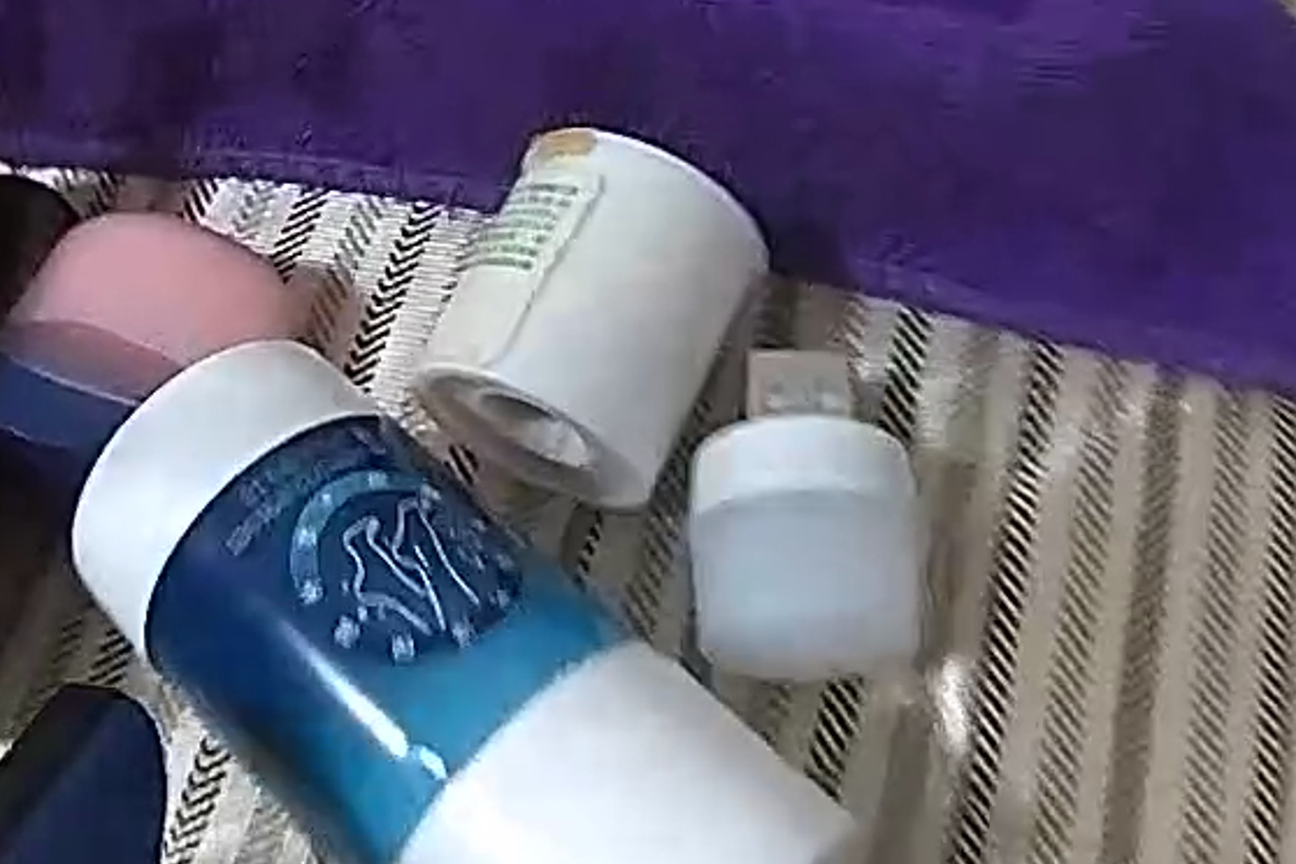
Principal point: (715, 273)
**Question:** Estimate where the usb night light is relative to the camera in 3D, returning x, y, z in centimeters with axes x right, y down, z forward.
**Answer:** 0.5, 2.4, 13.6

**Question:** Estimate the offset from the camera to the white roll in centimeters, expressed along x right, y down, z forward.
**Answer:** -1.6, 0.2, 14.3

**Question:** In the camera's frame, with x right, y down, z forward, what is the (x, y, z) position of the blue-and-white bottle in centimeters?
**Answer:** -2.4, 3.2, 11.1

